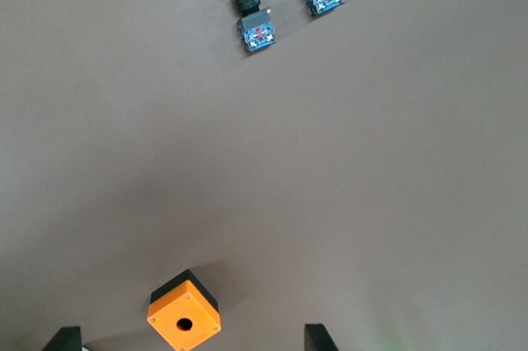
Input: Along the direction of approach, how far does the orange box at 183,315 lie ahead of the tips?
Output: 33.2 cm.
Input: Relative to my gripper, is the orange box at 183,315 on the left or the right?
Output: Left.
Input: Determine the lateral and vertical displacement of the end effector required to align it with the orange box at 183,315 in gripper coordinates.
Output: 3.2 cm to the left; 14.3 cm down.
